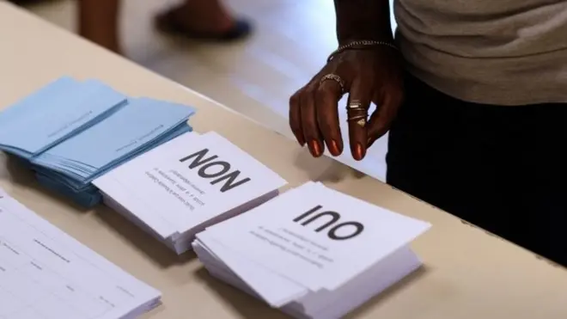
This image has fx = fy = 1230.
> I need to know which of the sandal located at 186,33 and the ballot paper located at 187,187 is farther from the camera.
That would be the sandal.
> From the camera's point of view, is the gold bracelet located at 359,44 more than 54 centimeters away? True or false?
True.
> How long would a straight line from the ballot paper located at 187,187 to the gold bracelet located at 359,44 be?
I'd say 22.5 centimeters.
> Checking: how far is point 46,43 from my camera right now?
Close to 128.1 centimeters.
> Need to know if point 362,258 is further from the camera than point 480,66. True or false?
False.
> What's the spatial distance between the sandal located at 186,33 and point 292,15?
The distance is about 22.2 centimeters.
> Is point 292,15 nearer than 110 centimeters to the camera or not? True or false?
False.
